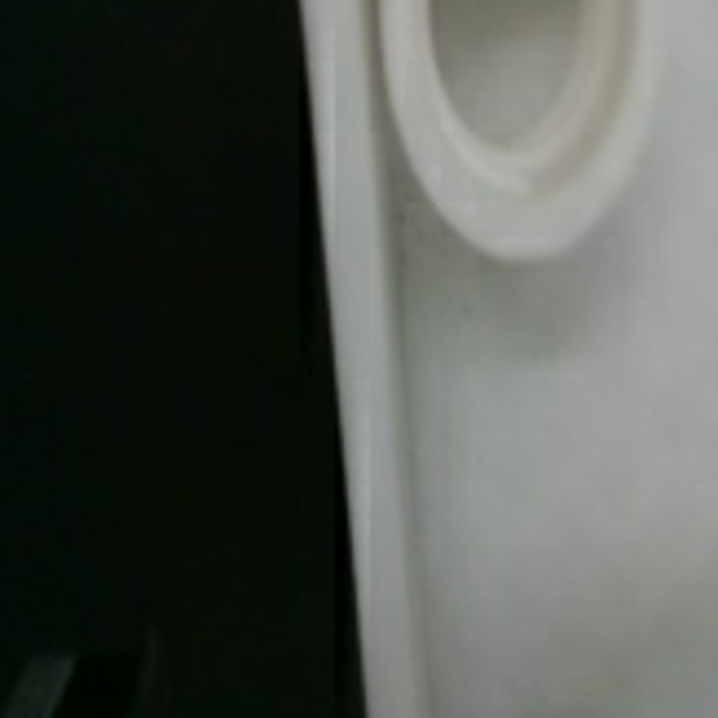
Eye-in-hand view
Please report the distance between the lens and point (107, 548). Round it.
5 in
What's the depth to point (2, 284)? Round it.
5 in
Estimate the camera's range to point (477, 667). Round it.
5 in
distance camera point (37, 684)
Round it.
3 in
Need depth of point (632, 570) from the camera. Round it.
4 in
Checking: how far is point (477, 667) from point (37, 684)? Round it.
3 in
